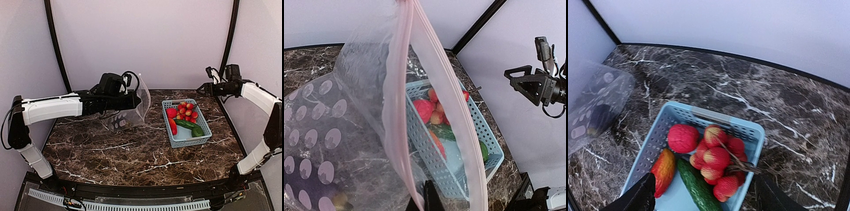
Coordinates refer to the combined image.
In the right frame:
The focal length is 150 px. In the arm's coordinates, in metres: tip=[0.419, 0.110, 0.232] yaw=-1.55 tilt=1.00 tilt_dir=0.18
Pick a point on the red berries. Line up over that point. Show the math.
Red berries: pixel (720, 161)
Where the gripper would land: (728, 184)
Error right in the picture ~ -0.005 m
Error up in the picture ~ 0.034 m
Picture right, in the arm's axes = (cos(yaw), sin(yaw)) = (cos(-1.55), sin(-1.55)) = (0.021, -1.000)
Picture up, in the arm's axes = (-sin(yaw), cos(yaw)) = (1.000, 0.021)
Move = error right * picture right + error up * picture up = -0.005 * (0.021, -1.000) + 0.034 * (1.000, 0.021) = (0.034, 0.006) m
Target = tip + move = (0.419, 0.110) + (0.034, 0.006) = (0.453, 0.116) m
Length of the move = sqrt(0.034**2 + 0.006**2) = 0.035 m
Lined up before the move (within 0.02 m)? 0.035 >= 0.02, so no
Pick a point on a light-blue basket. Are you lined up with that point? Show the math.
Light-blue basket: pixel (713, 116)
Where the gripper would land: (728, 184)
Error right in the picture ~ -0.019 m
Error up in the picture ~ 0.118 m
Picture right, in the arm's axes = (cos(yaw), sin(yaw)) = (cos(-1.55), sin(-1.55)) = (0.021, -1.000)
Picture up, in the arm's axes = (-sin(yaw), cos(yaw)) = (1.000, 0.021)
Move = error right * picture right + error up * picture up = -0.019 * (0.021, -1.000) + 0.118 * (1.000, 0.021) = (0.118, 0.021) m
Target = tip + move = (0.419, 0.110) + (0.118, 0.021) = (0.537, 0.131) m
Length of the move = sqrt(0.118**2 + 0.021**2) = 0.120 m
Lined up (within 0.02 m)? 0.120 >= 0.02, so no
